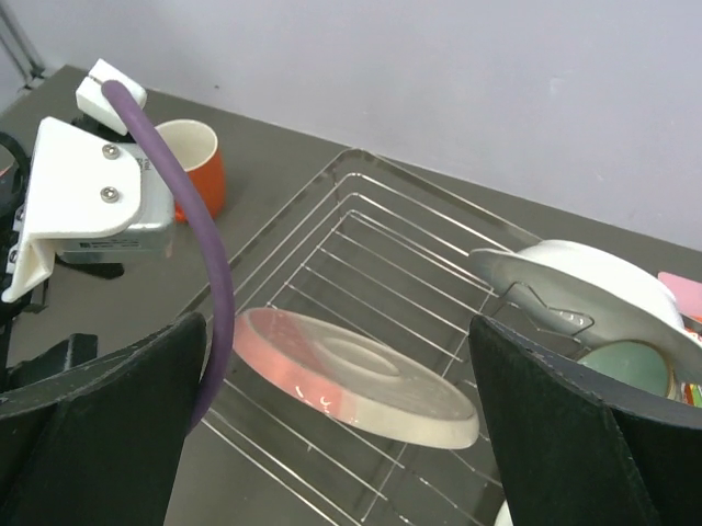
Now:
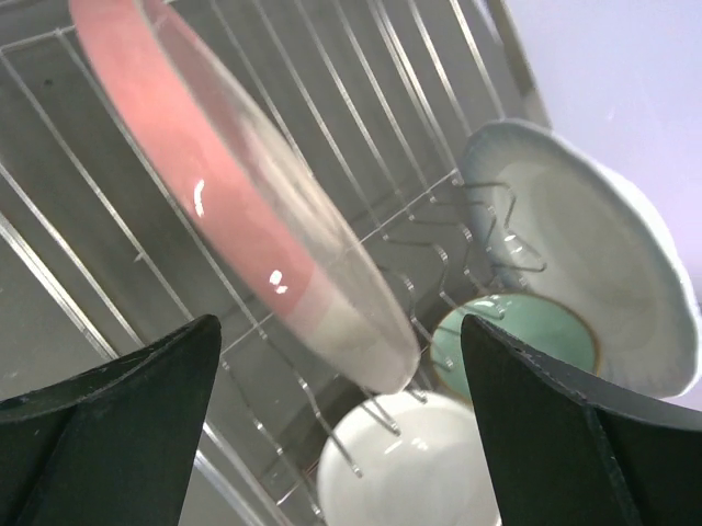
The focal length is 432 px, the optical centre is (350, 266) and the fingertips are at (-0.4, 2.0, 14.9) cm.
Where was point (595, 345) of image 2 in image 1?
[667, 365]
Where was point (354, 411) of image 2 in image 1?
[501, 509]
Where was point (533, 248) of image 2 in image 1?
[575, 310]
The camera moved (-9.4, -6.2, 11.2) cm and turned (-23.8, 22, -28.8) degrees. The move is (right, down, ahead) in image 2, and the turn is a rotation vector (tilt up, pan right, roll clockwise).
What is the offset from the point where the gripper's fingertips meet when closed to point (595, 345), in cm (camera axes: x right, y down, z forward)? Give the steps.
Match in image 1: (667, 365)
Lens distortion: small
Without the rotation = (667, 365) rotated by (23.8, -22, 28.8) degrees = (428, 263)
Parallax in x = 428 - 595 = -167 px
Pixels from centre = 428 - 350 = 78 px
Depth = (focal length * move right - pixels from centre * move ahead) / parallax = (432 * (-9.4) - 78 * 11.2) / (-167) = (-4060.8 - 873.6) / (-167) = -4934.4 / (-167) = 29.5 cm
Right of the camera ≈ 16.9 cm
Down from the camera ≈ 5.5 cm
Offset = (right, down, depth) - fingertips = (16.9, 5.5, 29.5) - (-0.4, 2.0, 14.9) = (17.3, 3.5, 14.6) cm
Between the fingers? no
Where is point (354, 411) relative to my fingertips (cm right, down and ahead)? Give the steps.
Match in image 1: (501, 509)
Lens distortion: small
Without the rotation = (501, 509) rotated by (23.8, -22, 28.8) degrees = (252, 308)
Parallax in y = 308 - 411 = -103 px
Pixels from centre = 308 - 266 = 42 px
Depth = (focal length * move down - pixels from centre * move ahead) / parallax = (432 * (-6.2) - 42 * 11.2) / (-103) = (-2678.4 - 470.4) / (-103) = -3148.8 / (-103) = 30.6 cm
Right of the camera = (x - centre x) * depth / focal length = (354 - 350) * 30.6 / 432 = 0.3 cm
Down from the camera = (y - centre y) * depth / focal length = (411 - 266) * 30.6 / 432 = 10.3 cm
Offset = (right, down, depth) - fingertips = (0.3, 10.3, 30.6) - (-0.4, 2.0, 14.9) = (0.7, 8.3, 15.7) cm
Between the fingers? no
